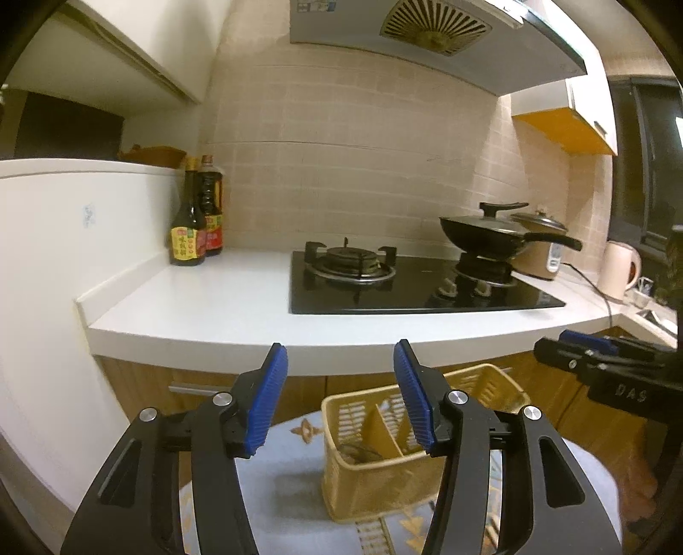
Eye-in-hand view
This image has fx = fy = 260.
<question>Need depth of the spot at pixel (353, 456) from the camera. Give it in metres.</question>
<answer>0.237 metres</answer>
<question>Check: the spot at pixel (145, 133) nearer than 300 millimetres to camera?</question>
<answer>no</answer>
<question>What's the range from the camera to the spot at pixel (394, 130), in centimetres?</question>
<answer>79.9 centimetres</answer>
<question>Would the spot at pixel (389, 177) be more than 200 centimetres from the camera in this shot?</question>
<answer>no</answer>
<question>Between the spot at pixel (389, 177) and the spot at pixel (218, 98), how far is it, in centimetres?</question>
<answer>66.5 centimetres</answer>
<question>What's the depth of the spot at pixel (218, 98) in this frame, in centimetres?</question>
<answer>65.4 centimetres</answer>
